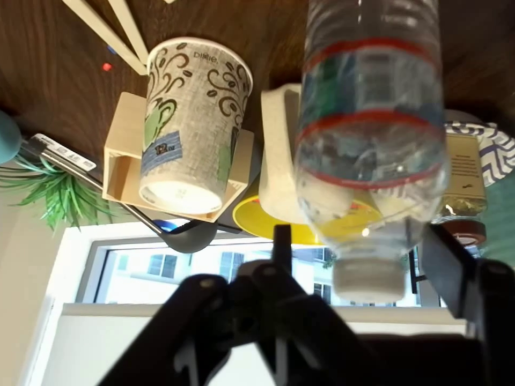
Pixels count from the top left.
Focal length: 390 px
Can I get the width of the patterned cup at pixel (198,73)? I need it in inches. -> 2.7 in or so.
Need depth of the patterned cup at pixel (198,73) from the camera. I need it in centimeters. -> Maybe 29.2 cm.
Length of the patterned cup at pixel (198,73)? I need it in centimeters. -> Probably 13.3 cm.
